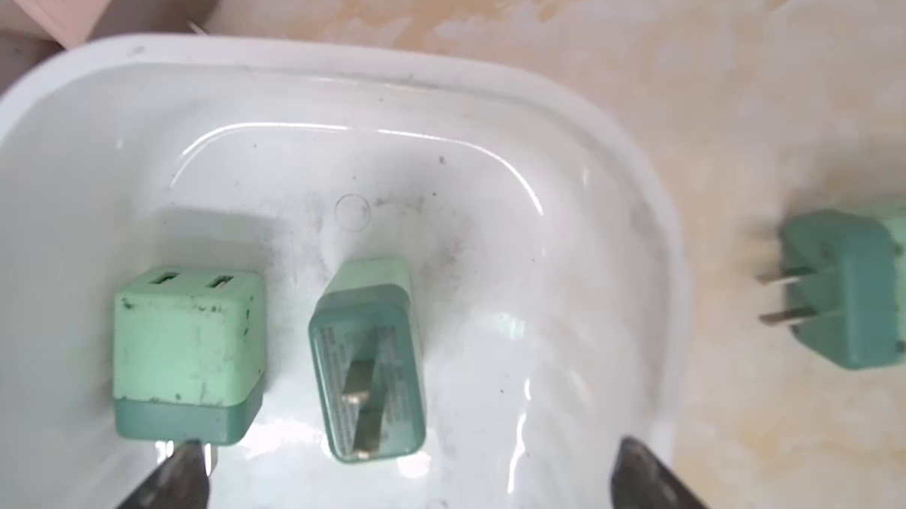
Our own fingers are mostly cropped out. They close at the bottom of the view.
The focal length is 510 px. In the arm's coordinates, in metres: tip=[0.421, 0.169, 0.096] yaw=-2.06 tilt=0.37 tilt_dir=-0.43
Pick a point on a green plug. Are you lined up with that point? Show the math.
Green plug: pixel (889, 272)
Where the gripper would land: (421, 395)
Error right in the picture: about 0.133 m
Error up in the picture: about 0.028 m
Picture right, in the arm's axes = (cos(yaw), sin(yaw)) = (cos(-2.06), sin(-2.06)) = (-0.470, -0.883)
Picture up, in the arm's axes = (-sin(yaw), cos(yaw)) = (0.883, -0.470)
Move = error right * picture right + error up * picture up = 0.133 * (-0.470, -0.883) + 0.028 * (0.883, -0.470) = (-0.038, -0.131) m
Target = tip + move = (0.421, 0.169) + (-0.038, -0.131) = (0.383, 0.038) m
Distance to move = sqrt((-0.038)^2 + (-0.131)^2) = 0.136 m
Lined up (within 0.02 m)? 0.136 >= 0.02, so no
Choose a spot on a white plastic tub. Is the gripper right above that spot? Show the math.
White plastic tub: pixel (273, 157)
Where the gripper would land: (421, 395)
Error right in the picture: about -0.051 m
Error up in the picture: about 0.056 m
Picture right, in the arm's axes = (cos(yaw), sin(yaw)) = (cos(-2.06), sin(-2.06)) = (-0.470, -0.883)
Picture up, in the arm's axes = (-sin(yaw), cos(yaw)) = (0.883, -0.470)
Move = error right * picture right + error up * picture up = -0.051 * (-0.470, -0.883) + 0.056 * (0.883, -0.470) = (0.073, 0.019) m
Target = tip + move = (0.421, 0.169) + (0.073, 0.019) = (0.494, 0.188) m
Distance to move = sqrt(0.073^2 + 0.019^2) = 0.075 m
Lined up (within 0.02 m)? 0.075 >= 0.02, so no
